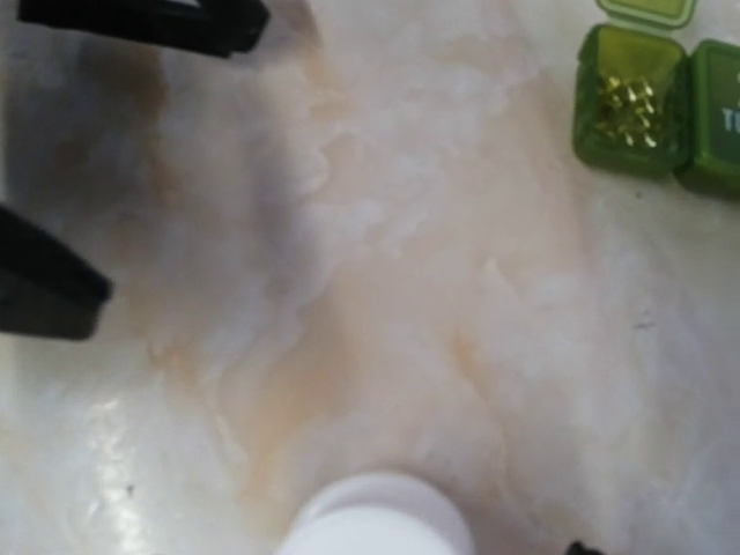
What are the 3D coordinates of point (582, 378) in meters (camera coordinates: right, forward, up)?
(0.054, 0.141, -0.025)

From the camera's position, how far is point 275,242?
0.155 metres

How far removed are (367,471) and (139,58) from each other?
14.1cm

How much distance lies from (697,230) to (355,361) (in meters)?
0.101

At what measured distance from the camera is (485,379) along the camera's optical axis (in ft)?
0.467

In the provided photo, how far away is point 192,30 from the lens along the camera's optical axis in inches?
6.06

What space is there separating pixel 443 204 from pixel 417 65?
4.5cm

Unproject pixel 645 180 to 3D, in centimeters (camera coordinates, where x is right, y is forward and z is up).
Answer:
(7.9, 15.5, 2.7)

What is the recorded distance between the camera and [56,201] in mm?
161

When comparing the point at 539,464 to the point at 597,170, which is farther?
the point at 597,170

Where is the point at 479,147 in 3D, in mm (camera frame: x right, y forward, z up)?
(32, 160, 36)

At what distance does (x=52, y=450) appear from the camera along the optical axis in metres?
0.141

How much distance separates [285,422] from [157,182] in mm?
76

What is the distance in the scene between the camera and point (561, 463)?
0.446ft

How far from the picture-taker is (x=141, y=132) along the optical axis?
0.166 m

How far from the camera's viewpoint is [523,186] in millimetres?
156

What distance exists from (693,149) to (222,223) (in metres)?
0.124

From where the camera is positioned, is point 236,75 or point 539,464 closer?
point 539,464

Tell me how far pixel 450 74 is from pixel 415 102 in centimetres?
1.4

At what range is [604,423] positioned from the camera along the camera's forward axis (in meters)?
0.138

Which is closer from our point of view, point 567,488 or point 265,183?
point 567,488
